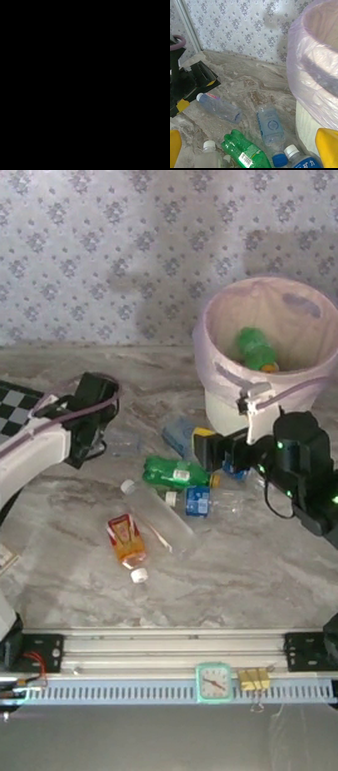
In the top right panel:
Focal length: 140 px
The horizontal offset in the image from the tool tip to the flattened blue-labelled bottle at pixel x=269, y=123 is six centimetres to the right.
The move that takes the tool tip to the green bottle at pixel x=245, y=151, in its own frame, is one centimetre to the left, twenty centimetres down and fifteen centimetres forward.
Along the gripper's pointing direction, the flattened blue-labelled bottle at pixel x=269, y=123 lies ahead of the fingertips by twenty-one centimetres.
